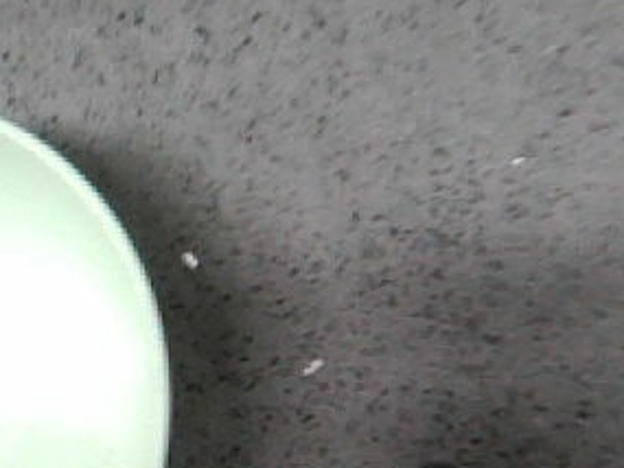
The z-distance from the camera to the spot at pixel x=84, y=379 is 245mm.
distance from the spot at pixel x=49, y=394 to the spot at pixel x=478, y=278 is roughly 104mm
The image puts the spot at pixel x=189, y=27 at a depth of 279mm.
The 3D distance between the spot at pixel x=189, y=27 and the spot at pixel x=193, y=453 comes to 110mm.
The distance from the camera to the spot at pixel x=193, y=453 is 245mm.
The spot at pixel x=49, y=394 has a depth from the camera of 248mm.
